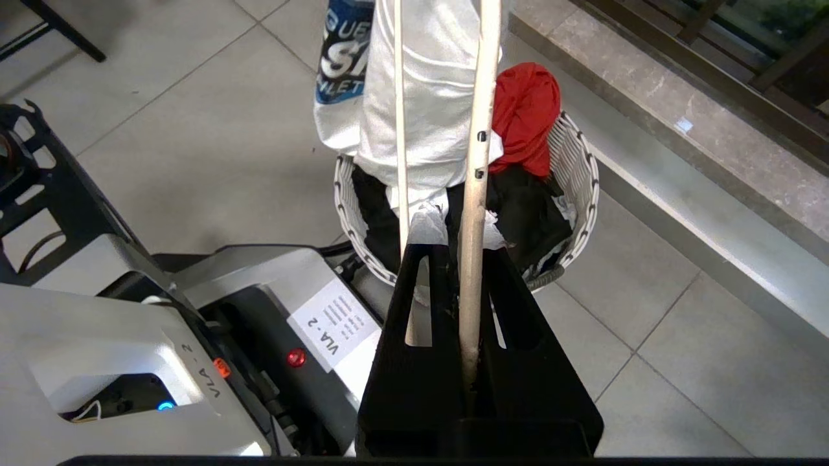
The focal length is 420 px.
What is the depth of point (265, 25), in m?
1.102
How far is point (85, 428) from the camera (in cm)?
23.2
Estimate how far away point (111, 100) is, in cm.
105.1
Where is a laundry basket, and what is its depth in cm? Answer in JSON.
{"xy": [574, 166], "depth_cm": 62.5}
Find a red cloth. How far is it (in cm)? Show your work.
Position in the image: (528, 98)
Opposite edges: (521, 164), (531, 63)
Size in pixels = √((531 − 521)² + (164 − 63)²) = 101 px
Actual size ≈ 14.0 cm
Distance = focal length × actual size / size in pixels = 420 × 14.0 / 101 = 58.2 cm
